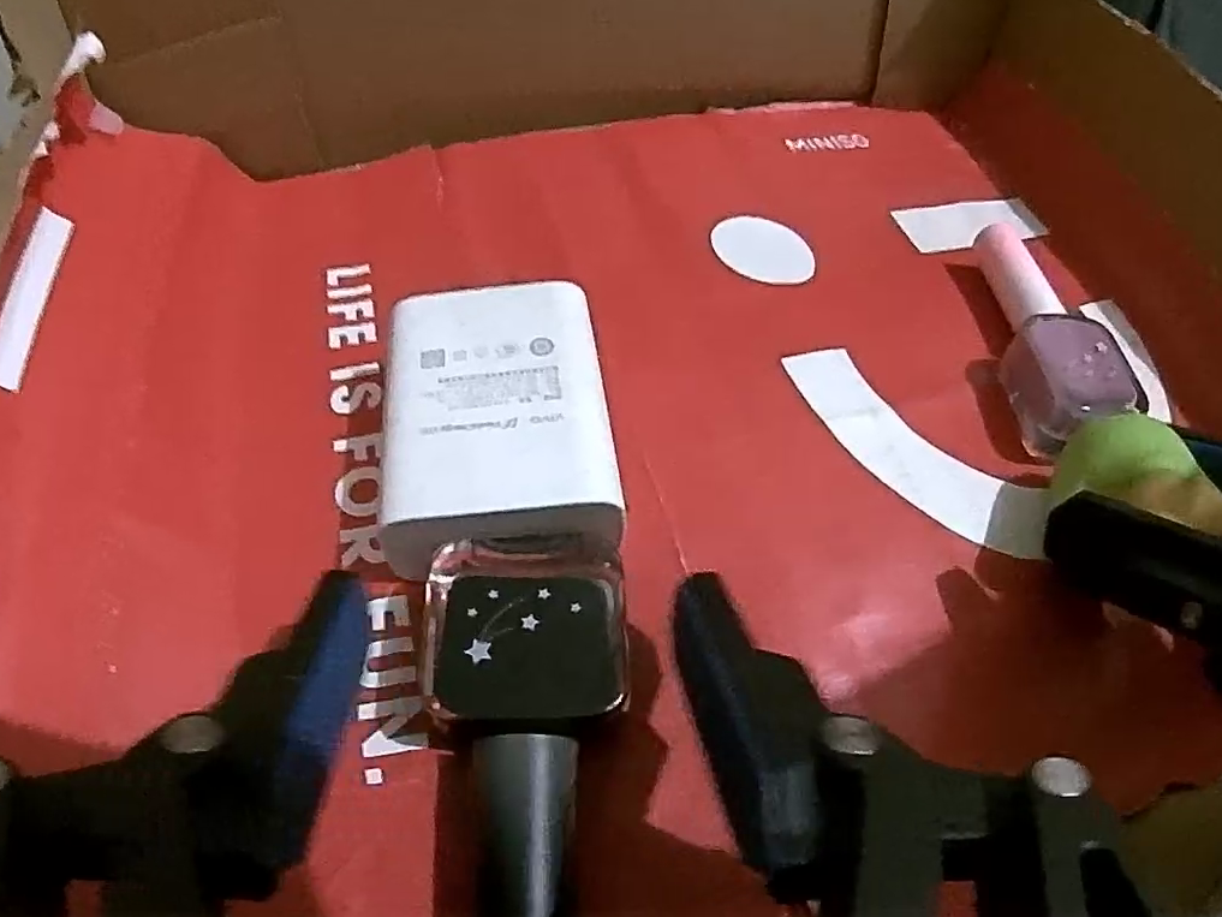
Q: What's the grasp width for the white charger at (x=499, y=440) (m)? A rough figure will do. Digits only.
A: 0.04
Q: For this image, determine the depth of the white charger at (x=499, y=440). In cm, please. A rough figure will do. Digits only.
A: 13
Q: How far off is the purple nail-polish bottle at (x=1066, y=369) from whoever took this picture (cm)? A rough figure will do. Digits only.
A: 15
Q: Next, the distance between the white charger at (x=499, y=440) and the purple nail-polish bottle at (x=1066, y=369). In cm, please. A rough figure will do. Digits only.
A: 14
